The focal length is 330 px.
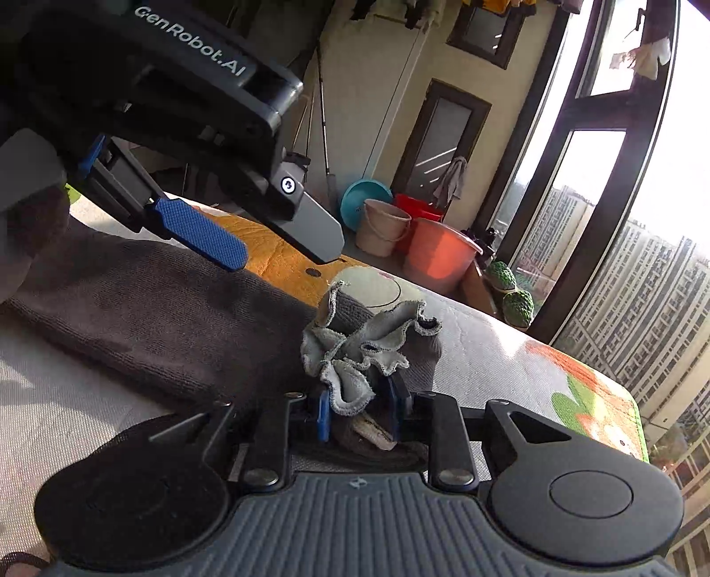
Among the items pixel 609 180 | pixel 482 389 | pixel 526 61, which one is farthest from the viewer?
pixel 526 61

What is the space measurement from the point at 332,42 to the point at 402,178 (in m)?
1.061

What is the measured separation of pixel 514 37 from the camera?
4.797 feet

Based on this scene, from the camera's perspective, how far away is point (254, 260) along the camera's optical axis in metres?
0.315

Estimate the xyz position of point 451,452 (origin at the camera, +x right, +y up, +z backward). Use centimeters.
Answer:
(2.0, -3.3, -6.5)

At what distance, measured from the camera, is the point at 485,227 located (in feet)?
6.566

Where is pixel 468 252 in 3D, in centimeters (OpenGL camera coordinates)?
(54.4, 24.5, -157.1)

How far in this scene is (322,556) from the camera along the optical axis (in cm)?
4.0

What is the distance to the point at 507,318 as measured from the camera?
1.134 m

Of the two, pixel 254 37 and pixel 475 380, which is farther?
pixel 254 37

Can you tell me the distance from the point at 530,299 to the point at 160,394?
127.6 centimetres

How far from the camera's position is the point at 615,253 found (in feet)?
2.487

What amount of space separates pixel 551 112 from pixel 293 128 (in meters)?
1.677

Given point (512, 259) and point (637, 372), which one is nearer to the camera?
point (637, 372)

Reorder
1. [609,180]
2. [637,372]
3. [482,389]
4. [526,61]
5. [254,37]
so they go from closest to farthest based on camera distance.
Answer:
[482,389] → [637,372] → [609,180] → [254,37] → [526,61]

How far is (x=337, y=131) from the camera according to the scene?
192.9 cm

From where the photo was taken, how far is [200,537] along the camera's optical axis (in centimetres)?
3.9

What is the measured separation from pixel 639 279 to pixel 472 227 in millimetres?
1503

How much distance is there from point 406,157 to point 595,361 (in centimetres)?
171.3

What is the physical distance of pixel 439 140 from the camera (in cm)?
191.6

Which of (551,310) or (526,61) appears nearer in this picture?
(551,310)

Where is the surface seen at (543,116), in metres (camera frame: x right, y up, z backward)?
(1.177, 1.180, -1.629)

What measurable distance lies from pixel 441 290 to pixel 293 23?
1.884 m
